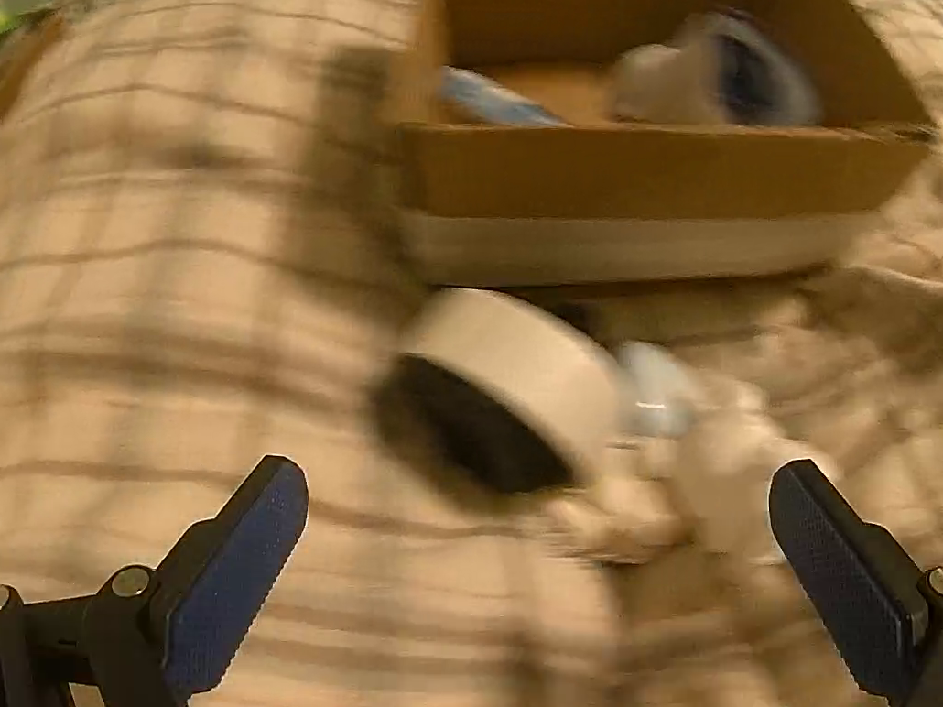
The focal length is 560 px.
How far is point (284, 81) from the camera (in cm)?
26.6
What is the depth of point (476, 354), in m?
0.17
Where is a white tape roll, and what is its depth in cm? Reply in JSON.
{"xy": [520, 355], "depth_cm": 17.1}
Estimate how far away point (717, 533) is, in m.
0.18
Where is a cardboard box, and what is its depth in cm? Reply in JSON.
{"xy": [536, 0], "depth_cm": 30.4}
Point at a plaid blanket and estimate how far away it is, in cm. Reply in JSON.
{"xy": [179, 289], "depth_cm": 17.7}
